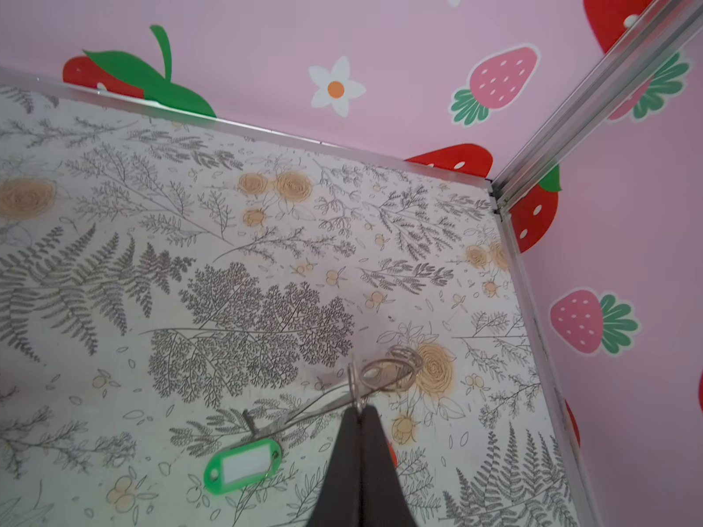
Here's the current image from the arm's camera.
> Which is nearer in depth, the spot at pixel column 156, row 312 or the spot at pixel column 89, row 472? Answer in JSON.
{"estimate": "spot at pixel column 89, row 472"}
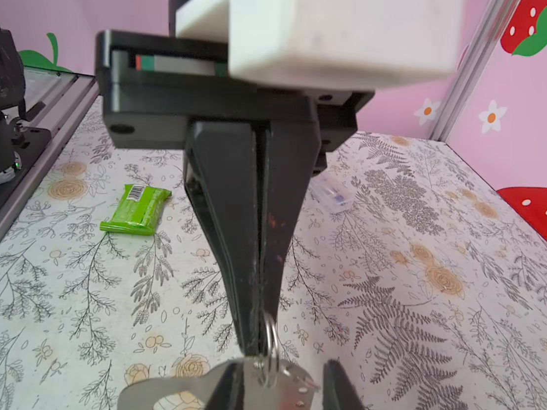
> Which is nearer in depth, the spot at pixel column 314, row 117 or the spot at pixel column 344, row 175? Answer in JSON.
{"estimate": "spot at pixel column 314, row 117"}
